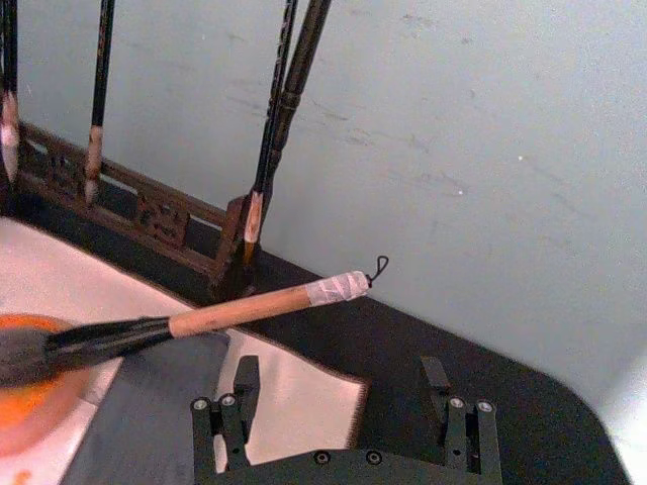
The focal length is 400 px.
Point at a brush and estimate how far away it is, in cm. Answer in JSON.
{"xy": [34, 354], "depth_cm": 22.4}
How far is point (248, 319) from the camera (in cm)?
22.7
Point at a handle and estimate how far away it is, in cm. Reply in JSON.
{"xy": [345, 287], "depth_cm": 21.8}
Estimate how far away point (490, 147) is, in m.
0.386
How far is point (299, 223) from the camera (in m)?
0.473
